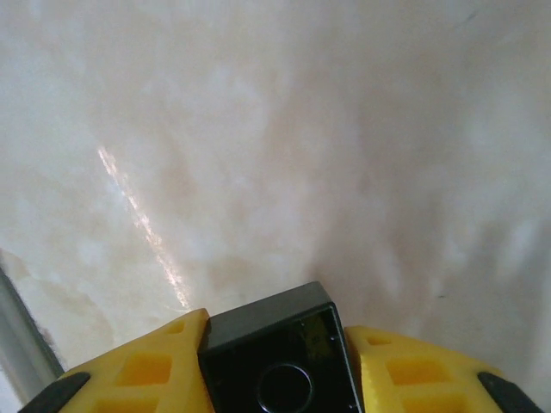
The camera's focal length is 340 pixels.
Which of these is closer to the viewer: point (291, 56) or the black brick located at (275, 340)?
The black brick located at (275, 340) is the nearer one.
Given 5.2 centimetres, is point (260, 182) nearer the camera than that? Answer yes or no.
No.
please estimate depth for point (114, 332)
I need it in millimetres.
Depth: 113 millimetres.
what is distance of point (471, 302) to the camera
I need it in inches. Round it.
It's about 4 inches away.
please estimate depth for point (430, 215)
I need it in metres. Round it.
Approximately 0.11 metres.
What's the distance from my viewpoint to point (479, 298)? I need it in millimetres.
Looks like 112 millimetres.
